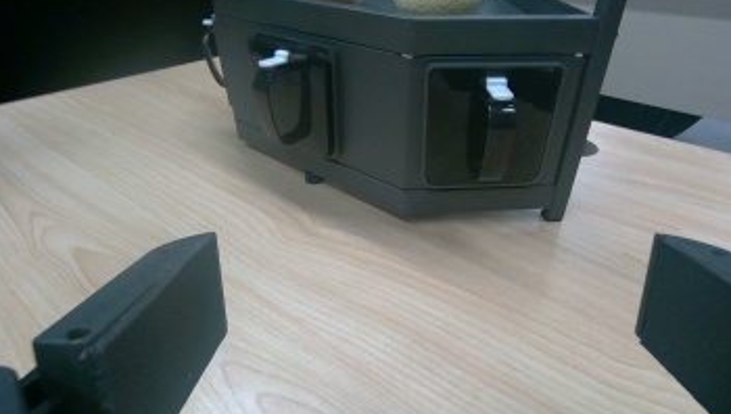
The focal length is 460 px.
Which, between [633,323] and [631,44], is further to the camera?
[631,44]

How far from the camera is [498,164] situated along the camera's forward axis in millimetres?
311

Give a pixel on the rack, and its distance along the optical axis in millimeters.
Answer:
(376, 103), 331 millimeters

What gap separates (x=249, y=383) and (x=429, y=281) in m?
0.133

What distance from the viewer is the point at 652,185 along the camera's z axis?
42.9 centimetres

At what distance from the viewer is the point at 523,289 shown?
11.84 inches

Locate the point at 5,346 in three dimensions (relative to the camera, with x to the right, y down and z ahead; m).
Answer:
(-0.202, 0.078, 0.263)

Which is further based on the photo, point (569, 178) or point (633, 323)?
point (569, 178)

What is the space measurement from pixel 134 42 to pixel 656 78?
1.523 metres

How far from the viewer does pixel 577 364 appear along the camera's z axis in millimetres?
246

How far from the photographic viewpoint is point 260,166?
46.4cm

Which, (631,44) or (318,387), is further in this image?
(631,44)

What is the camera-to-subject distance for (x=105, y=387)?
62mm

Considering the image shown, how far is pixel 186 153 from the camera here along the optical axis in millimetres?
492

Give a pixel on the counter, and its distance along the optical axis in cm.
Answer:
(418, 335), 26.8 cm

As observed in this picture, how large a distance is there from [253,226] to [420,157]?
0.145 meters

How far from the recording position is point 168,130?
21.69 inches

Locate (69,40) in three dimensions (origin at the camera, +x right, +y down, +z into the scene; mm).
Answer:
(-487, -274, 781)

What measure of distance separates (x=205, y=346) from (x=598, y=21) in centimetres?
30.1
